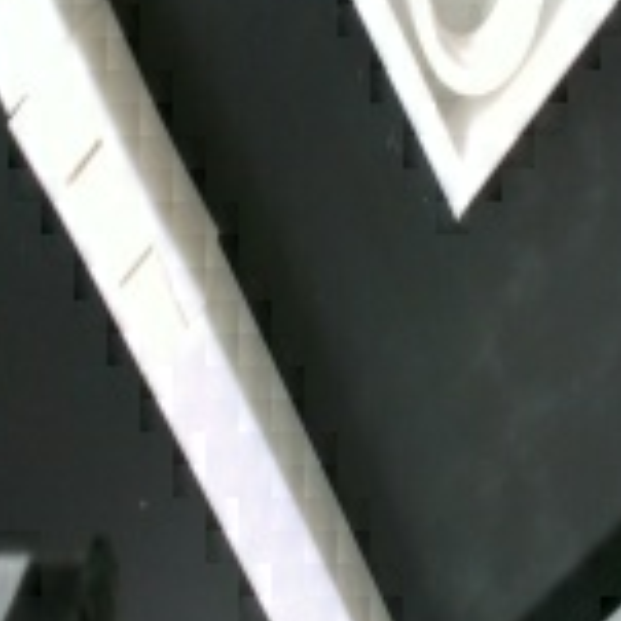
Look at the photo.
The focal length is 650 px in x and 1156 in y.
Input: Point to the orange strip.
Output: Not in the image
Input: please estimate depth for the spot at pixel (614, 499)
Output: 225 millimeters
